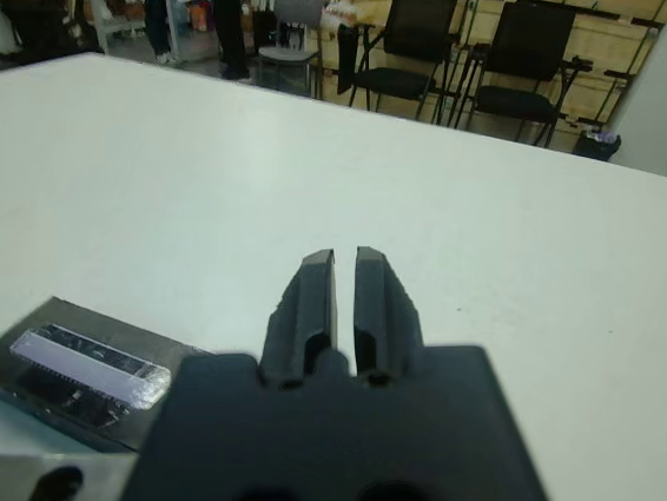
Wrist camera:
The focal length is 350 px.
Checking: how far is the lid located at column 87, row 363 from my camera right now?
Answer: 0.174 meters
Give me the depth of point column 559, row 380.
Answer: 0.204 meters
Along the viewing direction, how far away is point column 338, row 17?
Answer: 2.239 meters
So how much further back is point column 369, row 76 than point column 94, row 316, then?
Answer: 1.821 meters
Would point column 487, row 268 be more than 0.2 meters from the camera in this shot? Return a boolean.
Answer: True
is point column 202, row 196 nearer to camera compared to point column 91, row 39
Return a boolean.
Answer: True
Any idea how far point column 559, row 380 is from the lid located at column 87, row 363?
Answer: 0.262 meters
